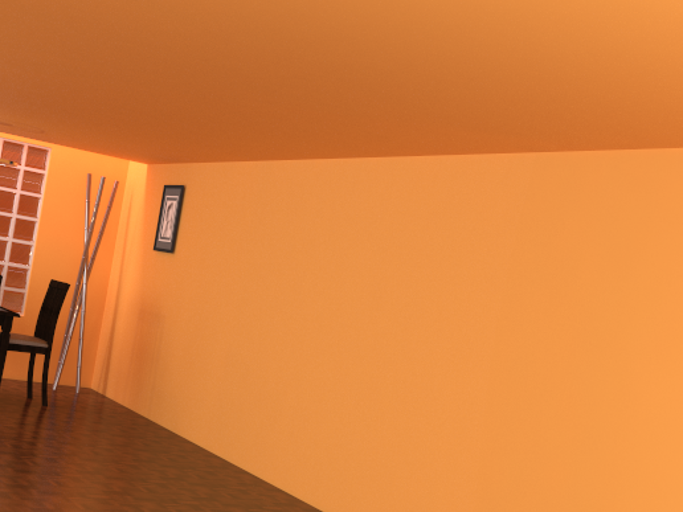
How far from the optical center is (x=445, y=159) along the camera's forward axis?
202 inches

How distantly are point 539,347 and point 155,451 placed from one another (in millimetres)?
2840

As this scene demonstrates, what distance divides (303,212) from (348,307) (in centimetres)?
80

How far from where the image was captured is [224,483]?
5840 mm

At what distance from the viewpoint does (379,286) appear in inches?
214

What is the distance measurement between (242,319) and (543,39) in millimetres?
4142

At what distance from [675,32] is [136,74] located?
244cm

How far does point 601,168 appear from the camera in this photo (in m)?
4.23

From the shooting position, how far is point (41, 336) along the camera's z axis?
7.68 meters

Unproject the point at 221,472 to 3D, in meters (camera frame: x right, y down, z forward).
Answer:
(-0.63, 1.14, 6.14)

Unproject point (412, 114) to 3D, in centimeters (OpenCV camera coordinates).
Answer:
(25, -50, 421)

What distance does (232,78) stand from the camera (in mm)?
4144

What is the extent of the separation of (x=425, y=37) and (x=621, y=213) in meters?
1.40

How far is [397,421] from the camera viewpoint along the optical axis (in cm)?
511

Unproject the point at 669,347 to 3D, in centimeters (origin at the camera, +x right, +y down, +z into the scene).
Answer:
(106, 30, 378)

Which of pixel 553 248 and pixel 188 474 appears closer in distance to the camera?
pixel 553 248

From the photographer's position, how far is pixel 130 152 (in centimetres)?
786

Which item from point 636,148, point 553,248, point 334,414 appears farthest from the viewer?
point 334,414

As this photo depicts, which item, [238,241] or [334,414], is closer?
[334,414]

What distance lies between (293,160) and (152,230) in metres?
2.10

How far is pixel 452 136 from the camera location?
4574mm

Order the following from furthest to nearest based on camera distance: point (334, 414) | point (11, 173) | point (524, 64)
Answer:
point (11, 173) > point (334, 414) > point (524, 64)
